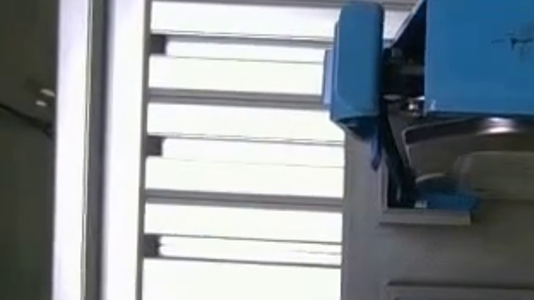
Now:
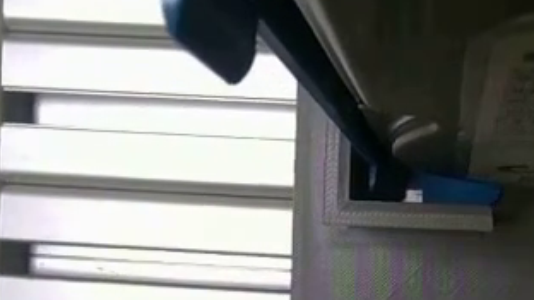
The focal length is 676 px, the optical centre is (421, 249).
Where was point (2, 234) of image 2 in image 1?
[146, 230]
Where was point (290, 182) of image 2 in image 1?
[340, 195]
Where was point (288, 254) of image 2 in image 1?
[339, 242]
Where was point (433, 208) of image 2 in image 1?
[434, 212]
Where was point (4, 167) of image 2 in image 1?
[148, 186]
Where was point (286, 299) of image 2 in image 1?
[338, 271]
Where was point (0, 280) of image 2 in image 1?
[145, 261]
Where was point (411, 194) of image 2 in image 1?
[419, 203]
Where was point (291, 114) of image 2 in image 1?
[341, 150]
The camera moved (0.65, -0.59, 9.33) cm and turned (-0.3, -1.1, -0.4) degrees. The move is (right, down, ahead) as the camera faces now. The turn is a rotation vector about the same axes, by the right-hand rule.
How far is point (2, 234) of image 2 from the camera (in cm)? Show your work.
Same point in image 1: (146, 230)
Lens distortion: small
Corrected for the turn = (146, 230) rotated by (0.3, 1.1, 0.4) degrees = (161, 225)
Parallax in x = 161 - 2 = 159 px
Pixels from centre = 161 - 421 = -260 px
Depth = (focal length × move right - pixels from centre × move ahead) / parallax = (676 × 0.65 - (-260) × 9.33) / 159 = (439.4 - (-2425.8)) / 159 = 2865.2 / 159 = 18.0 cm
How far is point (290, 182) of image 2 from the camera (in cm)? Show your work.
Same point in image 1: (340, 195)
Lens distortion: small
Corrected for the turn = (340, 195) rotated by (0.3, 1.1, 0.4) degrees = (353, 191)
Parallax in x = 353 - 290 = 63 px
Pixels from centre = 353 - 421 = -68 px
Depth = (focal length × move right - pixels from centre × move ahead) / parallax = (676 × 0.65 - (-68) × 9.33) / 63 = (439.4 - (-634.44)) / 63 = 1073.84 / 63 = 17.0 cm
